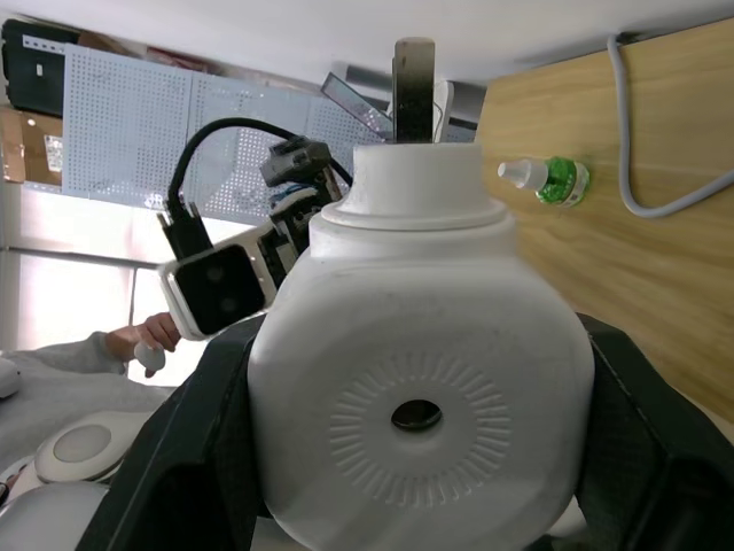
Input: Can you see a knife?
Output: no
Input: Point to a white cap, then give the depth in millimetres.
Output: (520, 172), 434 mm
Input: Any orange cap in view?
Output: no
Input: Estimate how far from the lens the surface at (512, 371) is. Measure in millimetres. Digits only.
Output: 69
